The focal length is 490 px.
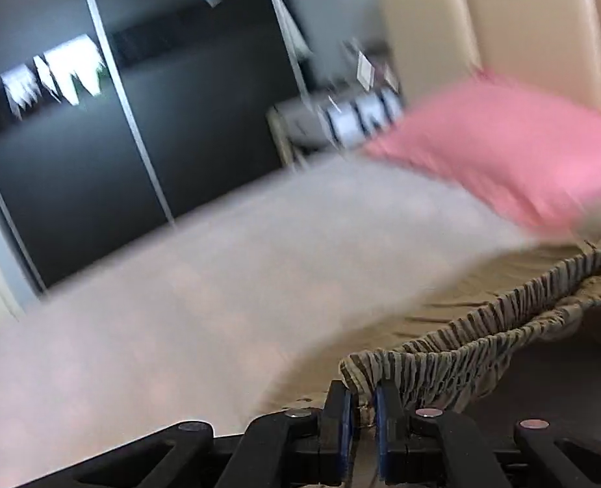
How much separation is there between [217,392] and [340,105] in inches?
56.03

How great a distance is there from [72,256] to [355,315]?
78.08 inches

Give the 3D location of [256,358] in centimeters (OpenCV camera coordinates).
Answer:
(-6.6, 16.5, 68.4)

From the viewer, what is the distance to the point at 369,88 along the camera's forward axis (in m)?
1.938

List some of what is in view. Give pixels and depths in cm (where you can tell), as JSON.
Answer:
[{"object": "pink pillow", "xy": [526, 162], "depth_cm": 87.1}, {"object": "dark sliding wardrobe", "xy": [104, 90], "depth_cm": 214.8}, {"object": "small nightstand", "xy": [325, 123], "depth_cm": 180.6}, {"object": "gathered elastic waistband", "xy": [500, 324]}, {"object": "pale spotted cover", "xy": [208, 259], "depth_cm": 110.9}]

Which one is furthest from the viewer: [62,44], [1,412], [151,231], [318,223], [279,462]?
[151,231]

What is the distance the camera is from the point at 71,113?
210.3 centimetres

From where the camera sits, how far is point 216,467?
83 mm

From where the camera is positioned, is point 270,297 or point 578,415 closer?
point 578,415

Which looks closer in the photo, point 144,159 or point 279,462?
point 279,462

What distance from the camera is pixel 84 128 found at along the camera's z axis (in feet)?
7.040

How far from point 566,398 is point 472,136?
2.453 feet

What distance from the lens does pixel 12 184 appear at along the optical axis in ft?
6.714

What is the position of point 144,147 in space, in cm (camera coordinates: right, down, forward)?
(-78.9, -48.3, 229.4)

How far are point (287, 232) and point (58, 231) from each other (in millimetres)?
1615

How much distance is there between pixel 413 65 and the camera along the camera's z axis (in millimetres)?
1681

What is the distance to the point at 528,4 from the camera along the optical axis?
1112 millimetres

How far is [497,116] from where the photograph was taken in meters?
1.021
